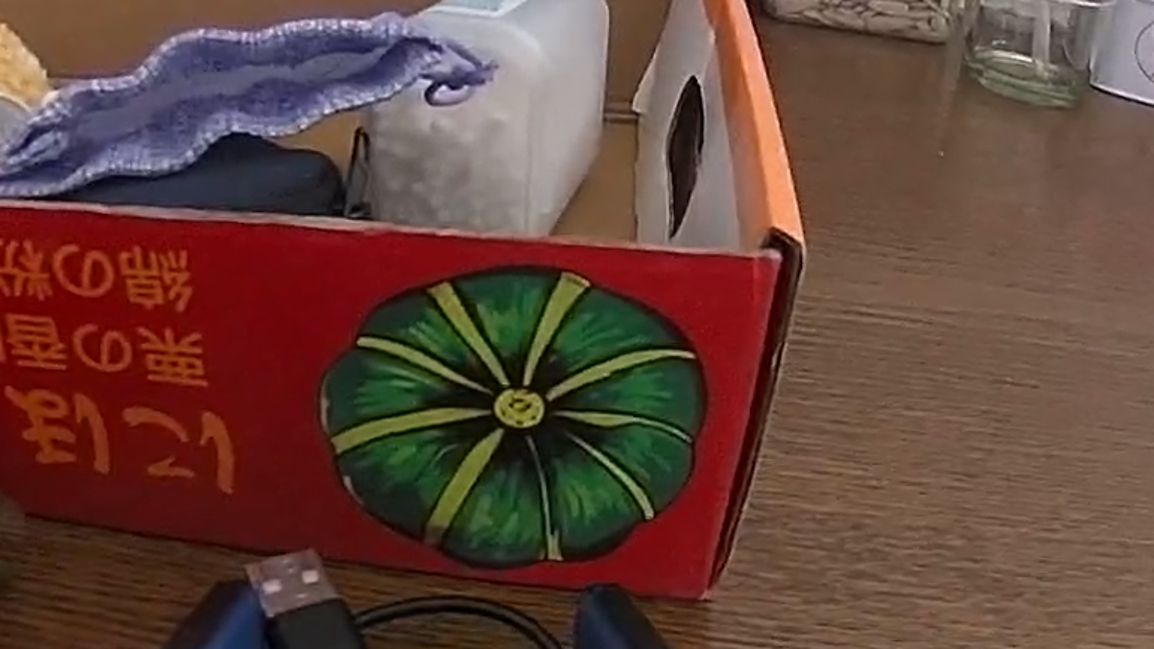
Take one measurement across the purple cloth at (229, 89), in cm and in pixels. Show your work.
Actual size ≈ 8.2 cm
Opposite edges: (2, 147), (437, 37)
Apparent size = √((437 − 2)² + (147 − 37)²) = 449 px
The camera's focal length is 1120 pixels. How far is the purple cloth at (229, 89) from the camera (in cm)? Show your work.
Distance from the camera = focal length × actual size ÷ apparent size = 1120 × 8.2 ÷ 449 = 20.5 cm
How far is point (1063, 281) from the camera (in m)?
0.291
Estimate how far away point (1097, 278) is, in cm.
29.1
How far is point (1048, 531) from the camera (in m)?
0.202
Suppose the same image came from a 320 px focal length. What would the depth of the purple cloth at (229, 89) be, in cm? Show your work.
Distance from the camera = focal length × actual size ÷ apparent size = 320 × 8.2 ÷ 449 = 5.8 cm
